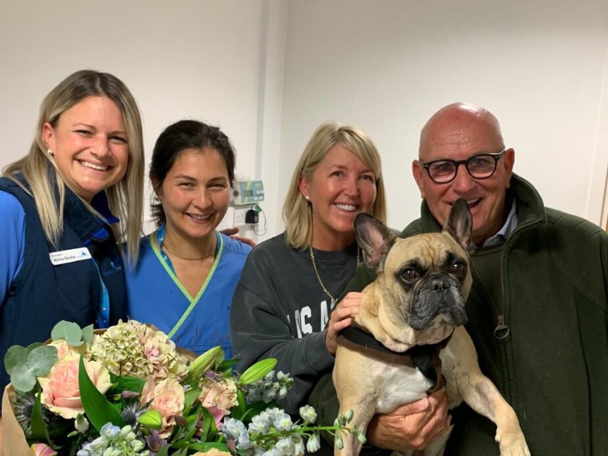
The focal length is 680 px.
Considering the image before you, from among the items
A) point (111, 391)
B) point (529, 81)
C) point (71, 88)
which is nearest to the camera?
point (111, 391)

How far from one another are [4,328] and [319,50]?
3036mm

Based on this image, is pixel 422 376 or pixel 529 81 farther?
pixel 529 81

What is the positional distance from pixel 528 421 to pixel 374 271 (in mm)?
455

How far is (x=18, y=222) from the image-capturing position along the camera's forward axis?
4.91 feet

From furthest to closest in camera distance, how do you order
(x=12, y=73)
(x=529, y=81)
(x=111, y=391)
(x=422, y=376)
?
(x=529, y=81) → (x=12, y=73) → (x=422, y=376) → (x=111, y=391)

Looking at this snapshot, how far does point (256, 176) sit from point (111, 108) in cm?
250

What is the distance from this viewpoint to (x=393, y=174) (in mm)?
3986

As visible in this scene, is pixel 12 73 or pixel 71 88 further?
pixel 12 73

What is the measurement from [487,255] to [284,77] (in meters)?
3.02

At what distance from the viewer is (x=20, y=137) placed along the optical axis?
9.14 ft

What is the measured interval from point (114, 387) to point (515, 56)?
310 centimetres

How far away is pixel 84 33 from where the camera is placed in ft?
9.84

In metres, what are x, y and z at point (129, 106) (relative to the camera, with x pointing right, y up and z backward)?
(-0.44, 0.30, -1.76)

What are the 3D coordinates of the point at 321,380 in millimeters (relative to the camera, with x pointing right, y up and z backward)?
(39, -351, -1548)

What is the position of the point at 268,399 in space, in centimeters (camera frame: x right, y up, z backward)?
(-6, -31, -124)

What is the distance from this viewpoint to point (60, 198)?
160 cm

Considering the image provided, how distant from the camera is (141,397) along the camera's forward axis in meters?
1.10

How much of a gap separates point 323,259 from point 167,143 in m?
0.57

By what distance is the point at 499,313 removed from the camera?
4.54 ft

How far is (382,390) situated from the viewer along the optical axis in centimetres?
138

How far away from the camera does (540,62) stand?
3556 millimetres

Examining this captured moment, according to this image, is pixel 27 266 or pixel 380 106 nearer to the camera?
pixel 27 266
